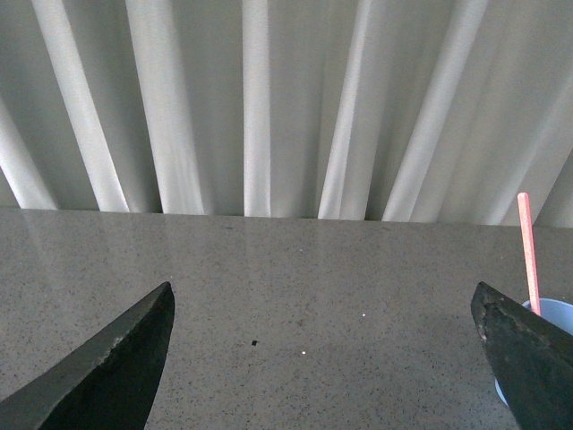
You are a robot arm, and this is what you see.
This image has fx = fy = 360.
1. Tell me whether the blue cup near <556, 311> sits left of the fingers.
No
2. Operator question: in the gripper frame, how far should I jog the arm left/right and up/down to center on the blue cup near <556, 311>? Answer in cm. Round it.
Right by 25 cm, then down by 18 cm
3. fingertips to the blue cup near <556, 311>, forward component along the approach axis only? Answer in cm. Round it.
Around 17 cm
